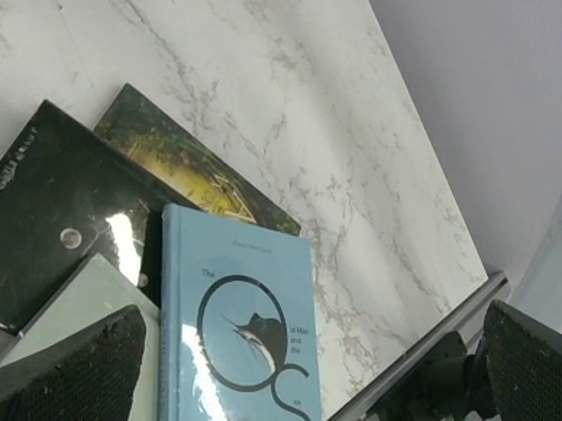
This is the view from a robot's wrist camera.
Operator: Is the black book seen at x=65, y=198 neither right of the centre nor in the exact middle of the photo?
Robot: Yes.
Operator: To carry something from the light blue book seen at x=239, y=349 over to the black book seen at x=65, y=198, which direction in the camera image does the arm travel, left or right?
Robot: Left.
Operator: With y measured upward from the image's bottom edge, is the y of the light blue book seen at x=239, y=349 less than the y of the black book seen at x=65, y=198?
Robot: Yes.
